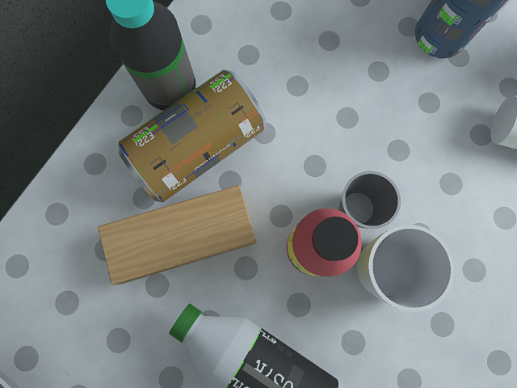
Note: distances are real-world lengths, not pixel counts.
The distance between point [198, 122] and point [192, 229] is 93 mm.
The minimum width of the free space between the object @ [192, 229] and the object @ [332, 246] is 28 mm.
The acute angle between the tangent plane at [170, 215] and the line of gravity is 90°.
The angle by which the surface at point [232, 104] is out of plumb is 76°.
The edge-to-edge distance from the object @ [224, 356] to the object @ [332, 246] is 59 mm.
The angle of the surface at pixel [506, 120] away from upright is 0°.
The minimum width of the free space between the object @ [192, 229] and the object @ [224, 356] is 34 mm.
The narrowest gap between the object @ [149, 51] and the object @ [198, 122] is 9 mm.
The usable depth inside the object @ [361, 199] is 53 mm.
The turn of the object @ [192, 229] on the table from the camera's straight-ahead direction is 72°.
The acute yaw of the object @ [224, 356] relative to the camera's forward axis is 58°.
